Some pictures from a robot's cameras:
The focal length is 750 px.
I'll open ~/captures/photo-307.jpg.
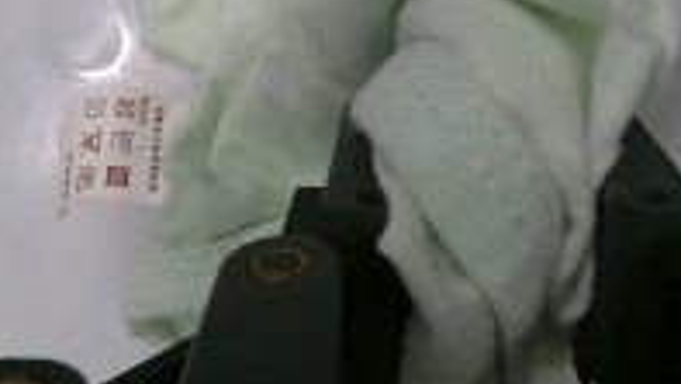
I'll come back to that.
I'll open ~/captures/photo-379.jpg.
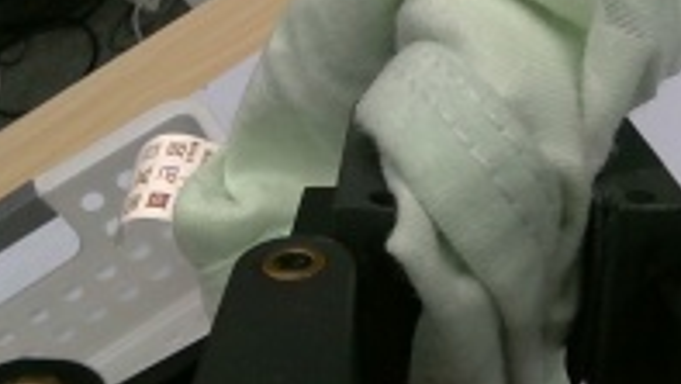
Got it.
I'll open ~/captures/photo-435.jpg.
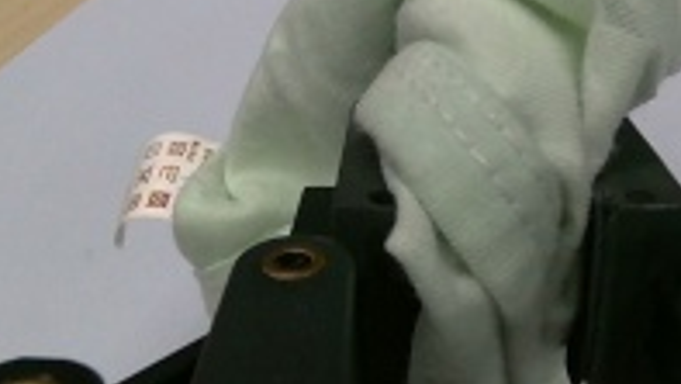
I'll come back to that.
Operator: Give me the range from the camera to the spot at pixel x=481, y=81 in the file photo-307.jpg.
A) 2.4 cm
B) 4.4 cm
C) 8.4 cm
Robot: C)
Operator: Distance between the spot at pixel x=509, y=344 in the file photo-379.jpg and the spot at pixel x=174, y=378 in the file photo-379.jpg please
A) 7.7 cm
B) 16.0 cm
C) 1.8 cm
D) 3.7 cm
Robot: D)
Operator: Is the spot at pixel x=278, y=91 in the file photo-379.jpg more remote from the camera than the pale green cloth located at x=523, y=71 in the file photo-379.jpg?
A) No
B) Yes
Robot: B)
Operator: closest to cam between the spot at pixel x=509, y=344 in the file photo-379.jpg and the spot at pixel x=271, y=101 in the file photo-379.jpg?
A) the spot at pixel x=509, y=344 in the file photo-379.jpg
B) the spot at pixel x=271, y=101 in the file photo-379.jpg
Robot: A)
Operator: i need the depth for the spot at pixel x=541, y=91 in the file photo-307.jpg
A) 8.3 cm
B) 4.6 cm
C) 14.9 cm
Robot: A)
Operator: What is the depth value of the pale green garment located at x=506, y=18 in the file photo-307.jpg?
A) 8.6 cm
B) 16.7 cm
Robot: A)
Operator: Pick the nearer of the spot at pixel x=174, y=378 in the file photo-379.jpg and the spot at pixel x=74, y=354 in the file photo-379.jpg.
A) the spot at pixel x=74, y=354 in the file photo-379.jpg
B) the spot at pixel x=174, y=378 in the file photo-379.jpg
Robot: B)
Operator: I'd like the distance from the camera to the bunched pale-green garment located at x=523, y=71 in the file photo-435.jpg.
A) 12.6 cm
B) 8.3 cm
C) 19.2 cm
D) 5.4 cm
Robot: B)
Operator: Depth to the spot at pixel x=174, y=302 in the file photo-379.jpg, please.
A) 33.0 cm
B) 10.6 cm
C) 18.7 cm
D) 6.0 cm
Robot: A)
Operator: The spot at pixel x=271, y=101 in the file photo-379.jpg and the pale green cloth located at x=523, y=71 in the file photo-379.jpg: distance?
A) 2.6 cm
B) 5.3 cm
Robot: B)
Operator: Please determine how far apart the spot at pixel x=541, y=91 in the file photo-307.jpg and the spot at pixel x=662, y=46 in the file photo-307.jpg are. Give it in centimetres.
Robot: 1.6 cm.
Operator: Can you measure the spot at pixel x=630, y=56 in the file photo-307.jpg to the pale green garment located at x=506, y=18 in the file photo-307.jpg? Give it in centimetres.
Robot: 1.5 cm.
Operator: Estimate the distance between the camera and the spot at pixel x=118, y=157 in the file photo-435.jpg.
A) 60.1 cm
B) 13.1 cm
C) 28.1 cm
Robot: C)
